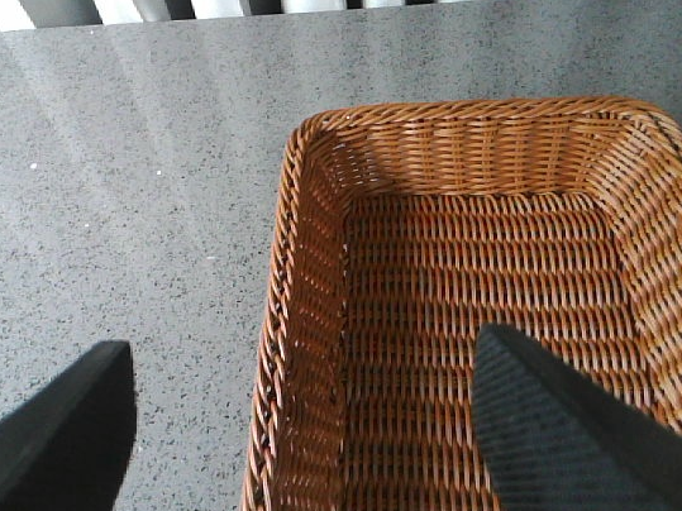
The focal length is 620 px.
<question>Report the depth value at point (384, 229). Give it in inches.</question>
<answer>Roughly 16.7 in.</answer>
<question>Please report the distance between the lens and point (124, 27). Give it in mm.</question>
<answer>Around 597 mm.</answer>
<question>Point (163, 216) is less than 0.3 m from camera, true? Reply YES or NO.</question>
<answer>NO</answer>
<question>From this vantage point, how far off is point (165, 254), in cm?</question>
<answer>That's 44.0 cm.</answer>
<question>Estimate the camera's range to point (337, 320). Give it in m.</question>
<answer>About 0.385 m from the camera.</answer>
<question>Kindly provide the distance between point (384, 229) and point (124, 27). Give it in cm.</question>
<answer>Straight line: 36.4 cm.</answer>
